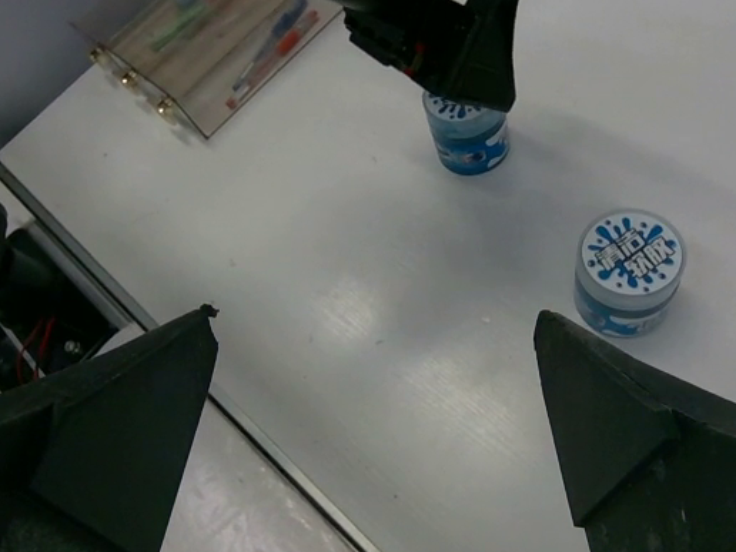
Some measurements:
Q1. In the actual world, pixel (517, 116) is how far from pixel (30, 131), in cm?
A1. Roughly 58.3 cm

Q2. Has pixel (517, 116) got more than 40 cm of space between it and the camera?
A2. Yes

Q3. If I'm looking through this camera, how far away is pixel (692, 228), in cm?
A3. Roughly 40.0 cm

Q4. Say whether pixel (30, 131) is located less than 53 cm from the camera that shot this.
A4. No

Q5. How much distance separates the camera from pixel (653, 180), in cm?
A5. Roughly 42.5 cm

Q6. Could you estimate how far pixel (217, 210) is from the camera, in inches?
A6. Roughly 21.5 in

